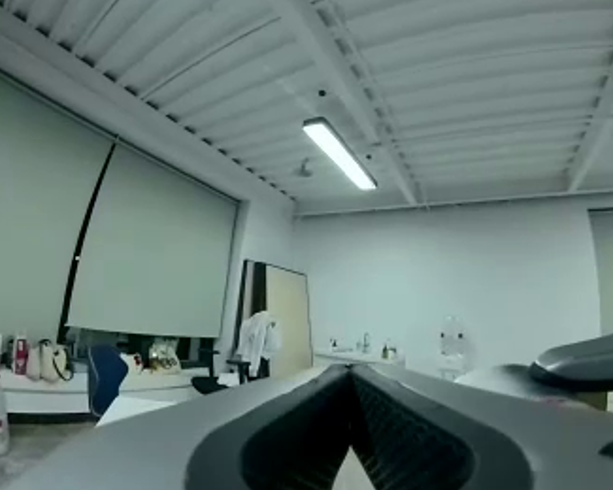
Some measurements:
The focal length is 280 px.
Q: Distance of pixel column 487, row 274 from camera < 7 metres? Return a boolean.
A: true
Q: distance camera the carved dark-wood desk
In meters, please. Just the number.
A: carved dark-wood desk not visible
